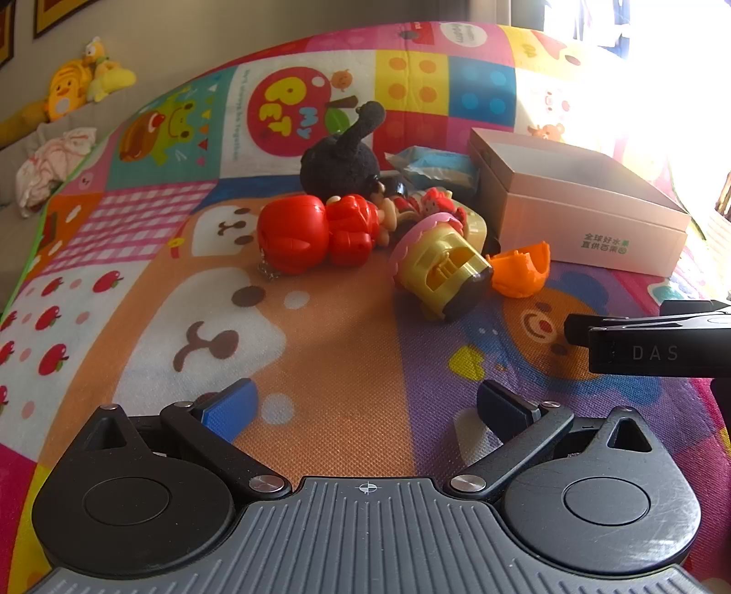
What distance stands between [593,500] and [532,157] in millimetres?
426

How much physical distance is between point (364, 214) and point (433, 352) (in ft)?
0.335

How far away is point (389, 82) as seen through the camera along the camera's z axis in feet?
1.255

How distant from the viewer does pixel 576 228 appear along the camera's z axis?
23.3 cm

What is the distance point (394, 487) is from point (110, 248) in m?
0.356

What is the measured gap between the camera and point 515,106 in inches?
15.50

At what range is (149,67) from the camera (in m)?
0.884

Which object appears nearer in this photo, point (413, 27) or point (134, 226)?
point (134, 226)

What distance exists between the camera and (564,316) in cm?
20.0

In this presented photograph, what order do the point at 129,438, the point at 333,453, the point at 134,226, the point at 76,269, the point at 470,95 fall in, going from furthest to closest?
the point at 470,95 → the point at 134,226 → the point at 76,269 → the point at 333,453 → the point at 129,438

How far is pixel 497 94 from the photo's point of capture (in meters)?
0.388

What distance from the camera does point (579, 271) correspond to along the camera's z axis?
244mm

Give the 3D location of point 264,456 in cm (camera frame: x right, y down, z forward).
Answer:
(-4.3, 6.6, 13.0)

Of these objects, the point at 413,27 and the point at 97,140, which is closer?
the point at 413,27

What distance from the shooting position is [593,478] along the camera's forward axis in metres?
0.051

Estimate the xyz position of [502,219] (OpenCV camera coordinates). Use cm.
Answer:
(10.3, -6.2, 23.8)

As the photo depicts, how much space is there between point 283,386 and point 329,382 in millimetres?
23

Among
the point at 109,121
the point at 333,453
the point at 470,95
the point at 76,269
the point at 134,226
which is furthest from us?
the point at 109,121

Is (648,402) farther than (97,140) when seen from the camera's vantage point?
No

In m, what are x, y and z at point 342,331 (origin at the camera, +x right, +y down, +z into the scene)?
(-0.013, 0.017, 0.191)

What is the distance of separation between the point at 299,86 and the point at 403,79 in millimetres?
137

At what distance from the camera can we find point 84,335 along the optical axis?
180 mm

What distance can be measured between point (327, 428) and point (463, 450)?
60 mm
